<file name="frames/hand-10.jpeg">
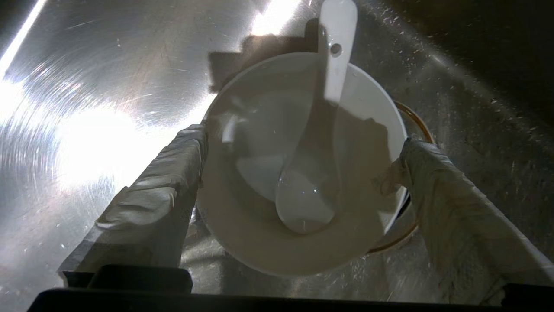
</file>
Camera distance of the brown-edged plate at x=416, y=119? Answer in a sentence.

From the lens, the brown-edged plate at x=416, y=119 is about 22.0 cm away.

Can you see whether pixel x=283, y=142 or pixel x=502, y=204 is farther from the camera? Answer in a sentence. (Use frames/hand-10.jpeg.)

Seen from the camera, of pixel x=283, y=142 and pixel x=502, y=204 the further one is pixel x=502, y=204.

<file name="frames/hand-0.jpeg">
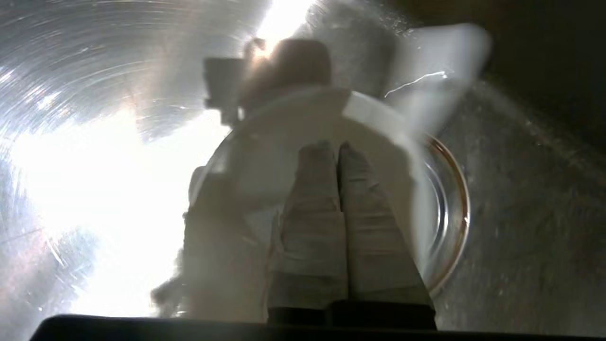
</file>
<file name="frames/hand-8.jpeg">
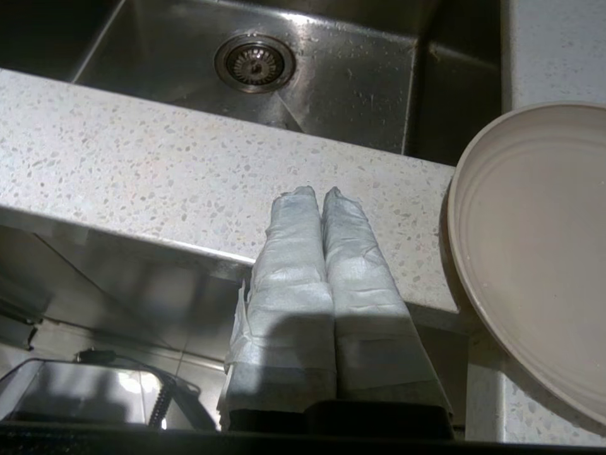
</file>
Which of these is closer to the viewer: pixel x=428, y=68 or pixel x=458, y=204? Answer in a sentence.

Of pixel x=428, y=68 and pixel x=458, y=204, the lower depth value goes to pixel x=458, y=204.

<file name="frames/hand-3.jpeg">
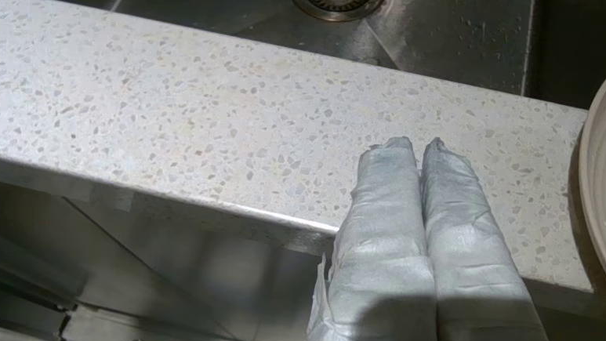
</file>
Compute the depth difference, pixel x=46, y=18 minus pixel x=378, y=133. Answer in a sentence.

The distance from the camera to pixel x=46, y=18 minus the distance to pixel x=378, y=133 comes out to 5.4 cm.

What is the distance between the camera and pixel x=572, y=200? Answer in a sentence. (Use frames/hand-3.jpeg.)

From the lens, pixel x=572, y=200 is about 21.7 cm away.

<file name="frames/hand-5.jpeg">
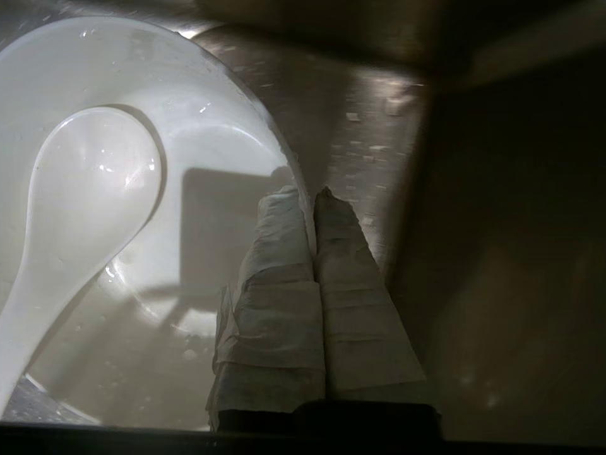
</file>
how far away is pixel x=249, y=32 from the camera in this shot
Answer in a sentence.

From the viewpoint of this photo, pixel x=249, y=32 is 29.0 cm away.

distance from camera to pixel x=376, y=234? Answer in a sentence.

Pixel x=376, y=234 appears at a camera distance of 32.3 cm.

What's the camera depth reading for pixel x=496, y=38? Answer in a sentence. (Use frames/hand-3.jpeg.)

Relative to the camera, pixel x=496, y=38 sits at a depth of 55.4 cm.

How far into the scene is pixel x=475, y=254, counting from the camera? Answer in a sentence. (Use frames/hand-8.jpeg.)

The distance between the lens and pixel x=475, y=254 is 23.8 cm.

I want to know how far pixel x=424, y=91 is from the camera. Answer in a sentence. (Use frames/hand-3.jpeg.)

The depth of pixel x=424, y=91 is 25.5 cm.

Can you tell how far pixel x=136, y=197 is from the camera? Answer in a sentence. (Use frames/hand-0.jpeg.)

The image puts pixel x=136, y=197 at a depth of 19.4 cm.

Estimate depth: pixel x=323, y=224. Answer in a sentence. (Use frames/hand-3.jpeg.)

Looking through the camera, pixel x=323, y=224 is about 22.6 cm away.

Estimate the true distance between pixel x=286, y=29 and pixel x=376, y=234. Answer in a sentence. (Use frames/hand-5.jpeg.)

Between pixel x=286, y=29 and pixel x=376, y=234, the distance is 16.4 cm.

